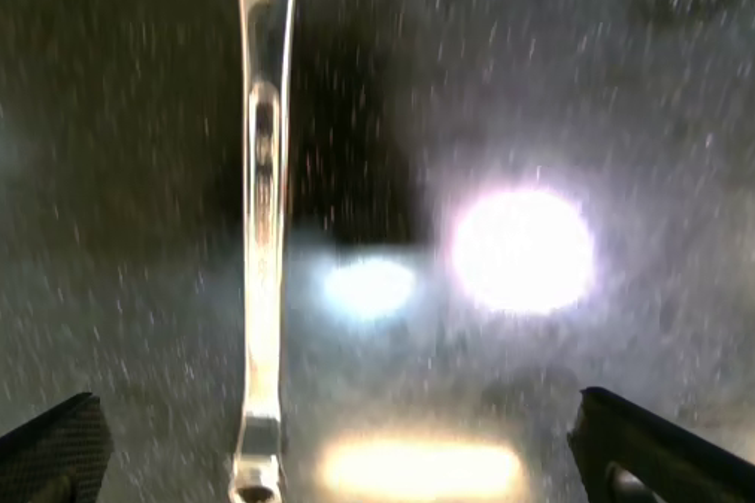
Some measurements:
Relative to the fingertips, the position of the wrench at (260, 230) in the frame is higher.
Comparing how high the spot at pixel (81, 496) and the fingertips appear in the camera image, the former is lower.
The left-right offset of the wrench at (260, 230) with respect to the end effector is 2.5cm left.
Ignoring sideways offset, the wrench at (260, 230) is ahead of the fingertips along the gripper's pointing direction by 6.0cm.
